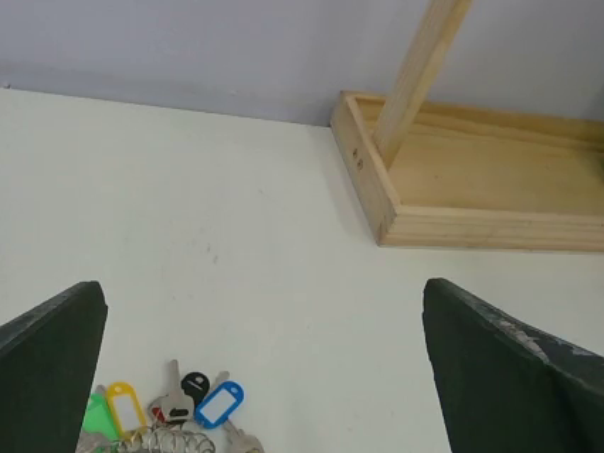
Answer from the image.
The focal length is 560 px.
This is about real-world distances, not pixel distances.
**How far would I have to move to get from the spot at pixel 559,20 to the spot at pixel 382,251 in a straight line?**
Approx. 410 mm

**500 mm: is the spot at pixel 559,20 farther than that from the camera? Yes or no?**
Yes

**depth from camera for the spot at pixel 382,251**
Approx. 611 mm

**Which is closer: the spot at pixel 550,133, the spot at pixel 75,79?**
The spot at pixel 75,79

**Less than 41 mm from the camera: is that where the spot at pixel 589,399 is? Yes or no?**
No

